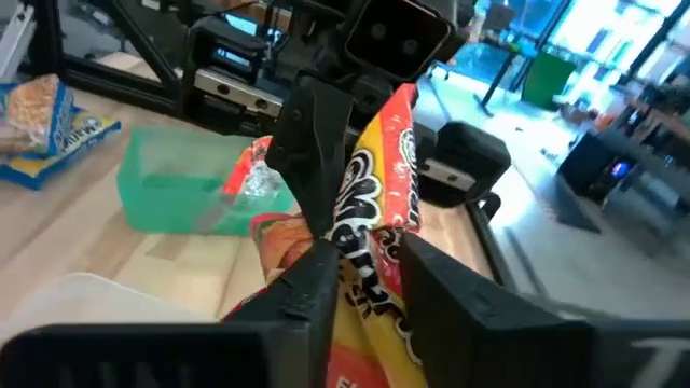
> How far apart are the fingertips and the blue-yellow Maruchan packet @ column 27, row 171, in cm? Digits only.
44.7
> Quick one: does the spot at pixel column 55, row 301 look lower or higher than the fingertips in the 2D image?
lower
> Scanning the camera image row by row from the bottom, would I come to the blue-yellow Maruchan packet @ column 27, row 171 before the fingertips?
no
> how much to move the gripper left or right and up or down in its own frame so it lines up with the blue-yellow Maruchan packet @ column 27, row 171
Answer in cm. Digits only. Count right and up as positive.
-35.6, -5.3
